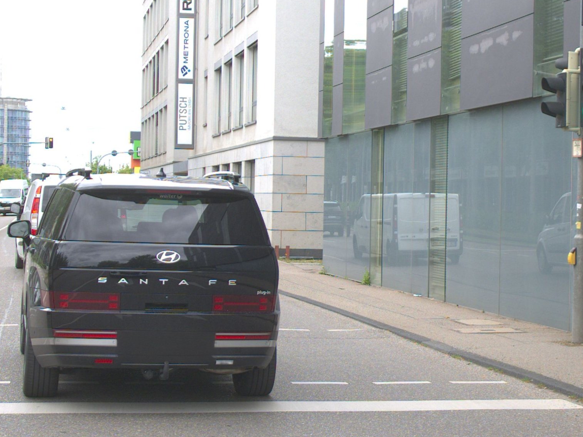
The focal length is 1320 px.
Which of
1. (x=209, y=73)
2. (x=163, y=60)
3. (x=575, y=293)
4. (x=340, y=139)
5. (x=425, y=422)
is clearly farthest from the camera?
(x=163, y=60)

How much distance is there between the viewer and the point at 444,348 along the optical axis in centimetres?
1452

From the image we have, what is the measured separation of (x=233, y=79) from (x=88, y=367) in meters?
41.1

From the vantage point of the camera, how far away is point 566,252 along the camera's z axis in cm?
1632

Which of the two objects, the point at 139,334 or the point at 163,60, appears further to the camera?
the point at 163,60

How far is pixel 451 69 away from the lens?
2086 centimetres

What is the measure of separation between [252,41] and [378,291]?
19.5 metres

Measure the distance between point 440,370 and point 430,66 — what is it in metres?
10.3

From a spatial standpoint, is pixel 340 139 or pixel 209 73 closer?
pixel 340 139

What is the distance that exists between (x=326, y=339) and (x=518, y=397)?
16.3 ft

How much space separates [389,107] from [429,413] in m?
15.1

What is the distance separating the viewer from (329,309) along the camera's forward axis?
20.2m

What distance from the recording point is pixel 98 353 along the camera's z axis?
8676mm

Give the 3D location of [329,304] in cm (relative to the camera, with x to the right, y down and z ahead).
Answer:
(60, 136, 2093)

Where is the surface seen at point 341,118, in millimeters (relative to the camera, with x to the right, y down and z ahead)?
(1112, -2220, 29585)

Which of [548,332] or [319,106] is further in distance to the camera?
[319,106]

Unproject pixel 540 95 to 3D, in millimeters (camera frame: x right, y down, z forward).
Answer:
(3173, -1558, 16871)

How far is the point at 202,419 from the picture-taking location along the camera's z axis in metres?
9.47

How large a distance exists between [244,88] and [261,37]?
11.7 feet

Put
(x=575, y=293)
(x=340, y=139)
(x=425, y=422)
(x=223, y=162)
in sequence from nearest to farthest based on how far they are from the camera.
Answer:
1. (x=425, y=422)
2. (x=575, y=293)
3. (x=340, y=139)
4. (x=223, y=162)

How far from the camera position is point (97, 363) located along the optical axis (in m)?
8.69

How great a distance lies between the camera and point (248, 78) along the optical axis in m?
43.9

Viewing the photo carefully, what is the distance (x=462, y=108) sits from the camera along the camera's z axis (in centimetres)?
2073
